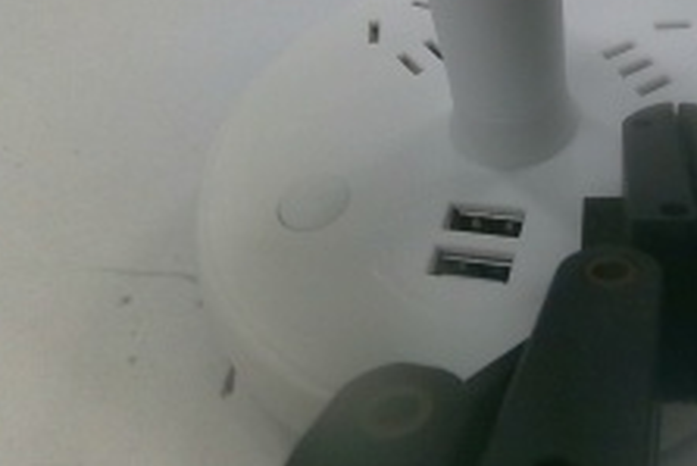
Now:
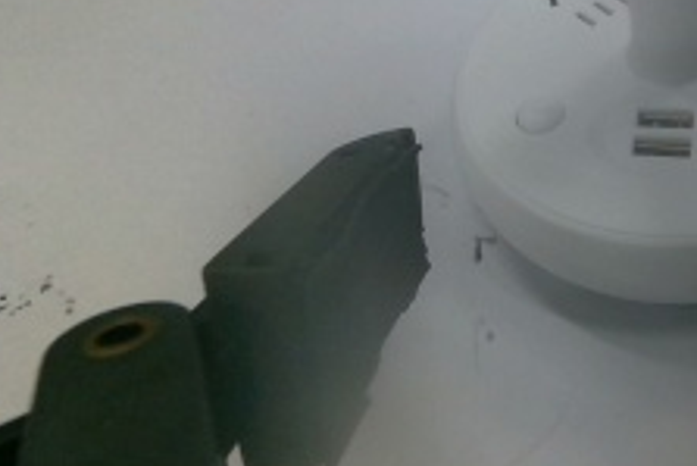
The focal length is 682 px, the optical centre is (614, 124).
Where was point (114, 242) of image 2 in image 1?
out of view
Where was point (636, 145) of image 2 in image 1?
[438, 258]
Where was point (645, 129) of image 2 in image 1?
[453, 235]
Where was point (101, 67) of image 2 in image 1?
out of view
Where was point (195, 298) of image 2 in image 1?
out of view
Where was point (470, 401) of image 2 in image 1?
out of view
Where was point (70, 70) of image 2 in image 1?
out of view
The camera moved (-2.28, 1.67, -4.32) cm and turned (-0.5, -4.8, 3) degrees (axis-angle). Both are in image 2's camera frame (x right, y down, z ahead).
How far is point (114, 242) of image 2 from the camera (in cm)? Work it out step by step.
Same point in image 1: out of view, so can't triangulate
Depth by eye ≈ 18.6 cm
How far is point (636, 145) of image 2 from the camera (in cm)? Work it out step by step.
Same point in image 1: (438, 258)
Lens distortion: small
With the camera's turn undone = (438, 258) rotated by (0.5, 4.8, -3) degrees = (505, 257)
Parallax in x = 505 - 636 = -131 px
Pixels from centre = 505 - 614 = -109 px
Depth = (focal length · move right - pixels from centre · move ahead) / parallax = (682 · (-2.28) - (-109) · (-4.32)) / (-131) = (-1554.96 - 470.88) / (-131) = -2025.84 / (-131) = 15.5 cm
